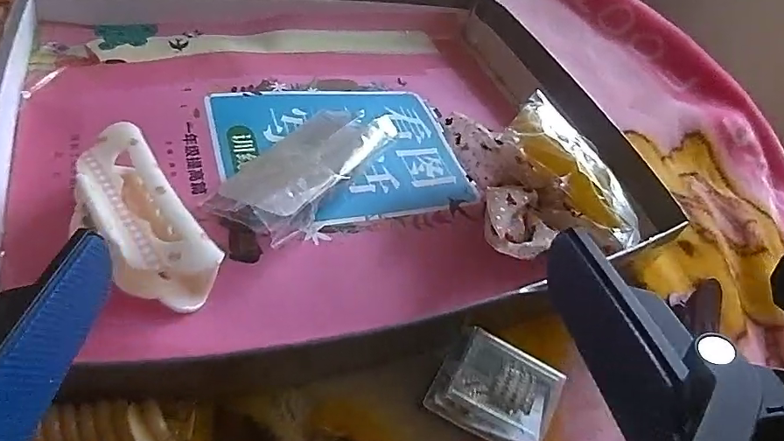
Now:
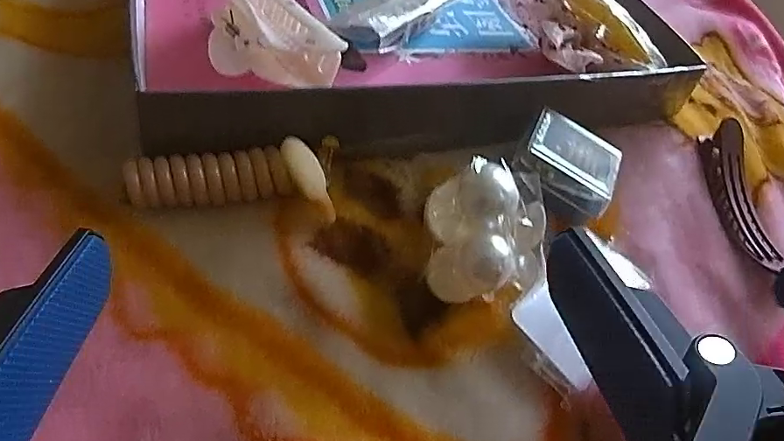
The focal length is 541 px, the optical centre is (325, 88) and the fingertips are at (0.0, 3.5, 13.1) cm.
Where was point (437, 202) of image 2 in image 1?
out of view
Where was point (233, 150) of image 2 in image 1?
[79, 400]
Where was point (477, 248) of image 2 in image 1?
out of view
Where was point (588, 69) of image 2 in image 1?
[534, 269]
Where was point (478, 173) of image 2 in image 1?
out of view
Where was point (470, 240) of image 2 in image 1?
out of view
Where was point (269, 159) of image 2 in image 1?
[115, 419]
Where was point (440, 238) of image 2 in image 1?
out of view
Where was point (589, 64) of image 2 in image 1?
[540, 247]
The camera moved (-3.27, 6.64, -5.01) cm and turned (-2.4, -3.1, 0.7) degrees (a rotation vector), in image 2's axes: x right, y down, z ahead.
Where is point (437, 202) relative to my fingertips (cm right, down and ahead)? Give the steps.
Same point in image 1: out of view, so can't triangulate
Depth ≈ 17.6 cm
Right of the camera ≈ 3.8 cm
Down from the camera ≈ 3.8 cm
From the fingertips = (right, down, depth) − fingertips = (3.8, 3.8, 17.6) − (0.0, 3.5, 13.1) = (3.8, 0.3, 4.5) cm
Is that point where the fingertips would close? no
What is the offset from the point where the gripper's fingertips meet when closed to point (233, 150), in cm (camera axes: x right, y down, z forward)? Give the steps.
Same point in image 1: (79, 400)
Lens distortion: too large to triangulate
Depth ≈ 18.6 cm
Right of the camera = (x − centre x) × depth / focal length = (233 − 325) × 18.6 / 541 = -3.2 cm
Down from the camera = (y − centre y) × depth / focal length = (150 − 88) × 18.6 / 541 = 2.1 cm
From the fingertips = (right, down, depth) − fingertips = (-3.2, 2.1, 18.6) − (0.0, 3.5, 13.1) = (-3.2, -1.4, 5.5) cm
Is that point where the fingertips would close? no
